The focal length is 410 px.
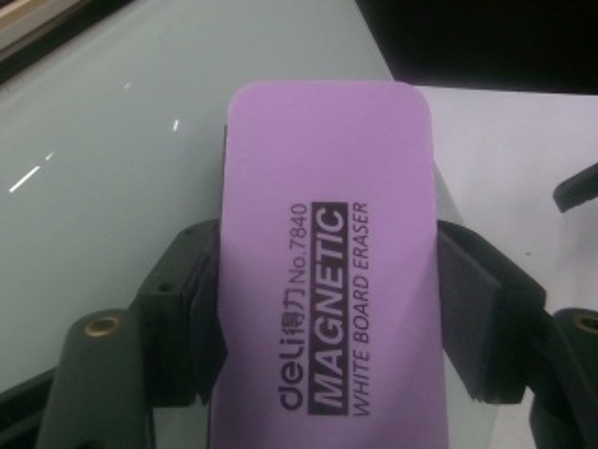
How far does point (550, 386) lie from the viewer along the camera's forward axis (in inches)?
2.55

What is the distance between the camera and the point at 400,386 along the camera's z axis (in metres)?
0.077

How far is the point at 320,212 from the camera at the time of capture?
0.271ft

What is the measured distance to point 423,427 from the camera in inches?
2.98

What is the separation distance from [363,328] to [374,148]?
0.037m

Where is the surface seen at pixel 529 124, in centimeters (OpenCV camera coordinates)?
(25.1, -10.9, 44.9)

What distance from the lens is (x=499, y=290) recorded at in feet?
0.220

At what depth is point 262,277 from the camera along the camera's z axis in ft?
0.261

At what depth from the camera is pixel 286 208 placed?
82mm

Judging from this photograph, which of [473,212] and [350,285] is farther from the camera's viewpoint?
[473,212]

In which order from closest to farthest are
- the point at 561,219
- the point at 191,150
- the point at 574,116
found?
the point at 191,150
the point at 561,219
the point at 574,116

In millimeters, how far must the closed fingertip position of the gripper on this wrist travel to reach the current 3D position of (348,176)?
34

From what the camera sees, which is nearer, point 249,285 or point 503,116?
point 249,285

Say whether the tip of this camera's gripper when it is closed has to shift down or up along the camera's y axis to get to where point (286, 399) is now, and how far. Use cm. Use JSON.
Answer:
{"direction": "down", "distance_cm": 2.5}

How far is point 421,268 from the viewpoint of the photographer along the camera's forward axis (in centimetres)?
8.2

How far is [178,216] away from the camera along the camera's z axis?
4.46 inches

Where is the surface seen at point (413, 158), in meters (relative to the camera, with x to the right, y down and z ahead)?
(0.024, -0.014, 0.086)

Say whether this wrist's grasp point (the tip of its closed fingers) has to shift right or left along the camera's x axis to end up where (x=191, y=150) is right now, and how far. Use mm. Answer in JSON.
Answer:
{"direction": "left", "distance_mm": 37}

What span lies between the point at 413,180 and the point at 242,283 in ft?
0.135

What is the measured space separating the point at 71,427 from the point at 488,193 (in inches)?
16.24

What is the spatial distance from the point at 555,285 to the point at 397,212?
0.995 ft

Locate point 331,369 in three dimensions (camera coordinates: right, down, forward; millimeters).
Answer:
(6, 27, 77)

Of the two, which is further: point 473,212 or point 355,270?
point 473,212

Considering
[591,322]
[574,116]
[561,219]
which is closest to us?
[591,322]

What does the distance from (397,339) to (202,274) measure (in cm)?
3.9

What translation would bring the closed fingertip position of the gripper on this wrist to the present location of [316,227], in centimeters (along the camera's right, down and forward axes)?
(-0.2, -0.7, -3.2)
